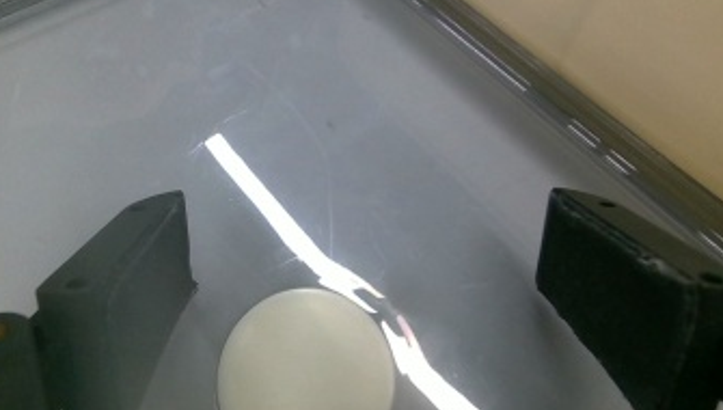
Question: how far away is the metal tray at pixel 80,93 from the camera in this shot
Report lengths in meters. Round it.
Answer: 0.13 meters

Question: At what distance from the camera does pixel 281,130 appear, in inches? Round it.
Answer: 5 inches

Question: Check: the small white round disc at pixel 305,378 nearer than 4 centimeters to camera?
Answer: no

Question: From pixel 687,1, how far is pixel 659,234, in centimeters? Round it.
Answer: 6 centimeters

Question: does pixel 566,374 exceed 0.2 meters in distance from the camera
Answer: no

